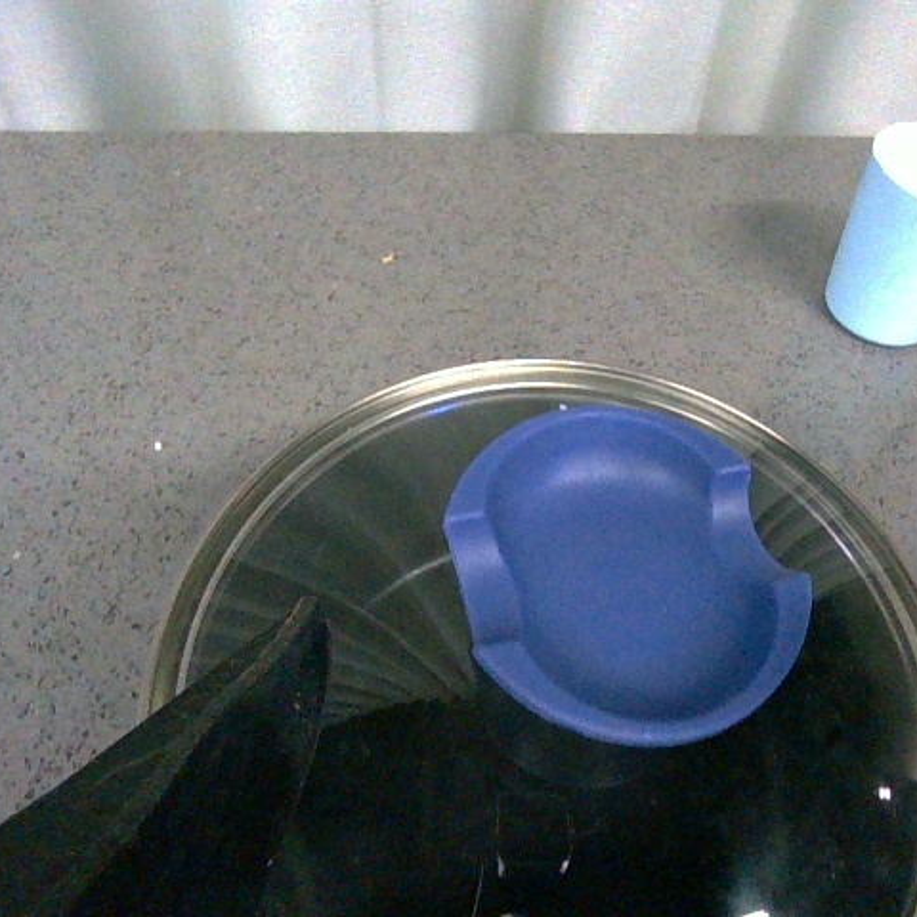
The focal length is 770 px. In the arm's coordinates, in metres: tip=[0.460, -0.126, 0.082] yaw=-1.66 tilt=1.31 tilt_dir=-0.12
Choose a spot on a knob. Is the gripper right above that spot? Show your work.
Knob: pixel (618, 572)
Going straight down, the gripper lands at: (604, 682)
Error right in the picture ≈ 0.003 m
Error up in the picture ≈ 0.020 m
Picture right, in the arm's axes = (cos(yaw), sin(yaw)) = (cos(-1.66), sin(-1.66)) = (-0.089, -0.996)
Picture up, in the arm's axes = (-sin(yaw), cos(yaw)) = (0.996, -0.089)
Move = error right * picture right + error up * picture up = 0.003 * (-0.089, -0.996) + 0.020 * (0.996, -0.089) = (0.020, -0.005) m
New position = tip + move = (0.460, -0.126) + (0.020, -0.005) = (0.480, -0.131) m
Distance to move = sqrt(0.020^2 + (-0.005)^2) = 0.021 m
Lined up (within 0.02 m)? 0.021 >= 0.02, so no
